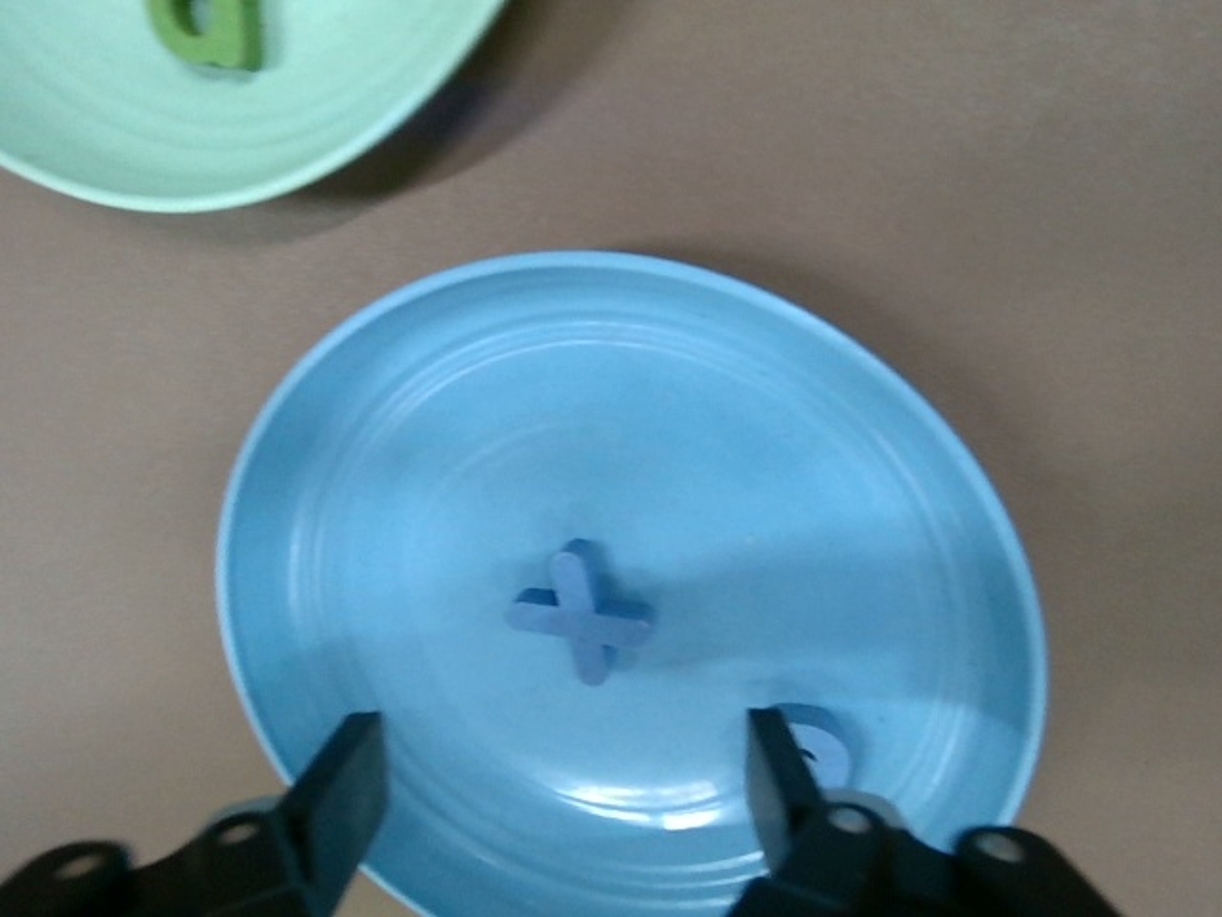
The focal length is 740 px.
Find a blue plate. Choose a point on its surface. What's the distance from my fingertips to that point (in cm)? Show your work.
Where the fingertips would meet: pixel (566, 730), depth ≈ 16.4 cm
Blue plate: pixel (384, 478), depth ≈ 19.3 cm
Forward = object depth - fingertip depth = 19.3 - 16.4 = 2.9 cm
Right of the fingertips ≈ -4.9 cm
Down from the fingertips ≈ -5.5 cm
Total distance = √(forward² + right² + down²) = √(2.9² + (-4.9)² + (-5.5)²) = 7.9 cm
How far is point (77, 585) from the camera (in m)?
0.24
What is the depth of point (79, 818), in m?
0.28
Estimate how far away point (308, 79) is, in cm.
17.2
